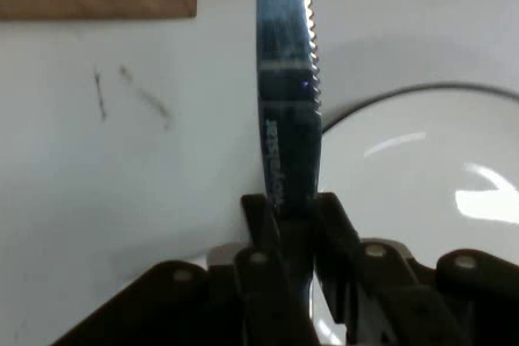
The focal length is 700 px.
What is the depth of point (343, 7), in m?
0.377
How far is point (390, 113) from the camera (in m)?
0.353
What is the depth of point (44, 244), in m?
0.396
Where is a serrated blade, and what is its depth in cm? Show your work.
Pixel: (285, 36)
Endpoints: (257, 47), (314, 44)
Span in the image = sqrt((314 - 257)^2 + (47 - 44)^2) = 57 px
Real span ≈ 1.4 cm
Depth = focal length * real span / span in the image = 700 * 1.4 / 57 = 17.2 cm
